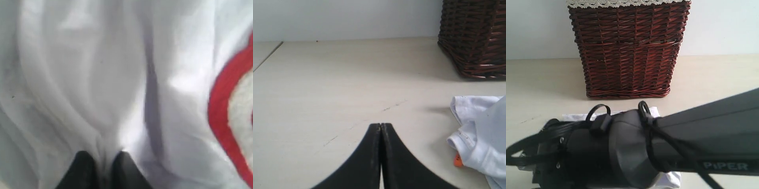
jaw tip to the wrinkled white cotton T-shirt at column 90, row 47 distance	2 inches
